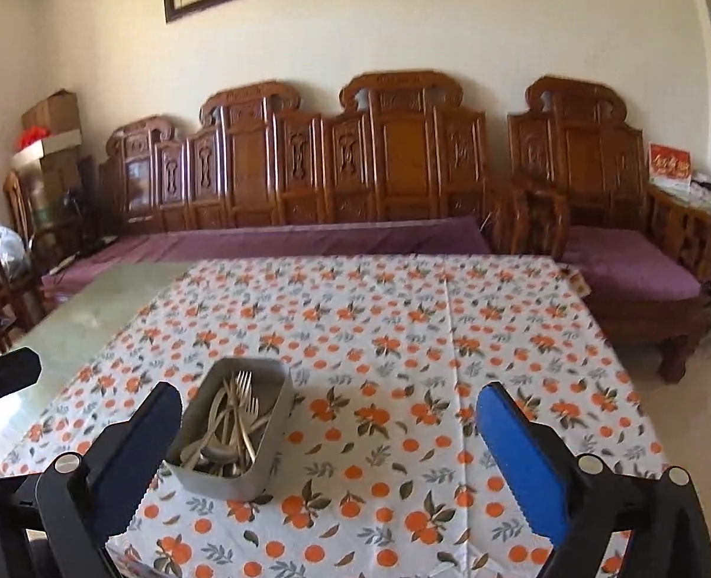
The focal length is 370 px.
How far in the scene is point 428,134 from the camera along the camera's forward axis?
1.403m

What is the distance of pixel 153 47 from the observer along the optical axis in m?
1.408

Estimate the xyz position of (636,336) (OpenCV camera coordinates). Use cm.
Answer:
(91.9, 15.5, 91.9)

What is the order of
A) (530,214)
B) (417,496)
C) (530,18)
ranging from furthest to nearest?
(530,18)
(530,214)
(417,496)

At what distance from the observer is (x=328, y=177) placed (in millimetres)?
1526

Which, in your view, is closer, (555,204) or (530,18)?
(555,204)

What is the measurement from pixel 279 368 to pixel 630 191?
1.650 metres

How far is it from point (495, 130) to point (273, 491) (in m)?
1.553

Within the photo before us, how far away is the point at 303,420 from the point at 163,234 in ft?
5.235

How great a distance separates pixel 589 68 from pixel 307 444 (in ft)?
5.896

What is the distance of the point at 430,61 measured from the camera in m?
1.318

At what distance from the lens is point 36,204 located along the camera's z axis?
1455 mm

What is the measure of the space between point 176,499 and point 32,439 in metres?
0.334

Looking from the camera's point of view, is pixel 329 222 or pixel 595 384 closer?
pixel 595 384

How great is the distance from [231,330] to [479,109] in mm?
1351

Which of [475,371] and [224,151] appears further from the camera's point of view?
[224,151]

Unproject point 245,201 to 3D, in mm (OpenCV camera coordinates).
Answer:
(-509, -410, 1620)

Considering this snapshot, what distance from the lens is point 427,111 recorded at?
137.3 centimetres

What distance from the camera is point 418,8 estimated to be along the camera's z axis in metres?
1.211

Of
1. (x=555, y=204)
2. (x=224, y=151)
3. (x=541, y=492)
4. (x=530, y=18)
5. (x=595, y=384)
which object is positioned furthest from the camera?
(x=224, y=151)

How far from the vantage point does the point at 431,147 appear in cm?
141.5

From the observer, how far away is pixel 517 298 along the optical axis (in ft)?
2.309

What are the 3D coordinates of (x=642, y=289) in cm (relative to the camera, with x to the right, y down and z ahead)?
(88.6, 0.3, 86.4)
